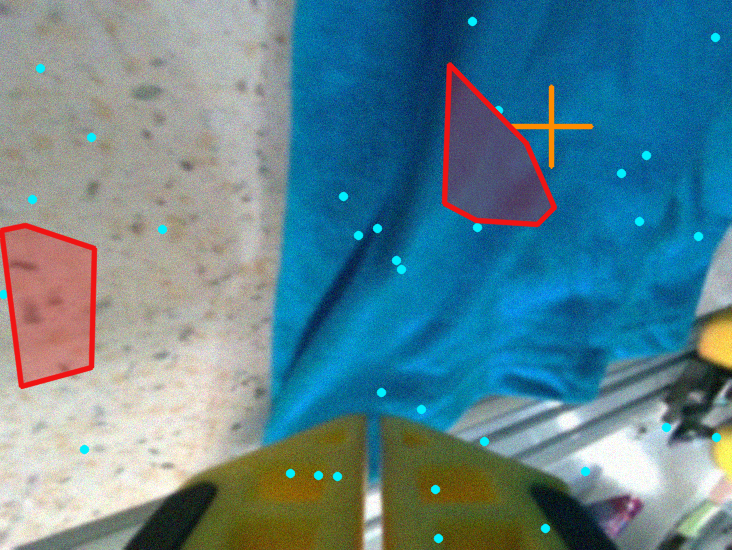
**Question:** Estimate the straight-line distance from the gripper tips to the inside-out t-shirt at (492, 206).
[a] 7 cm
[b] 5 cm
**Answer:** [a]

